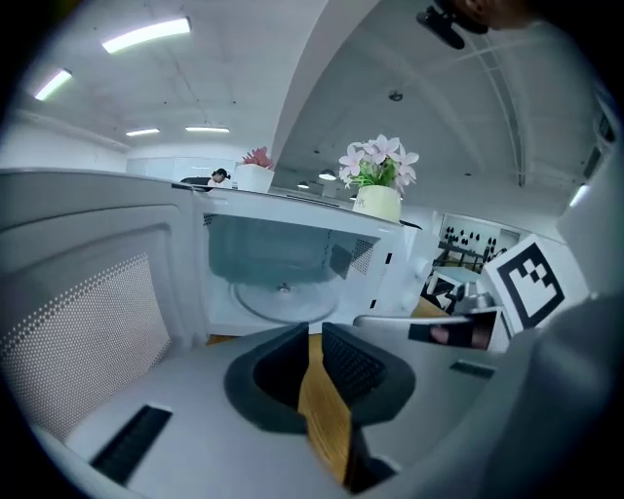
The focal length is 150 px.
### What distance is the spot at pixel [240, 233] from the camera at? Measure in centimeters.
Estimated at 39.1 cm.

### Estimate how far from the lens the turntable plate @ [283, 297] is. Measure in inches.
Looks like 12.9 in.

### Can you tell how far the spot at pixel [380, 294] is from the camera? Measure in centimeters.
27.9 cm, roughly.

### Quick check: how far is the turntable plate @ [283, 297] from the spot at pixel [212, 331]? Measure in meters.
Roughly 0.165 m.

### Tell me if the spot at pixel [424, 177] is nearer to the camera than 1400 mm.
No.

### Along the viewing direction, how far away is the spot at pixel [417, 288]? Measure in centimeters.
Roughly 26.2 cm from the viewpoint.

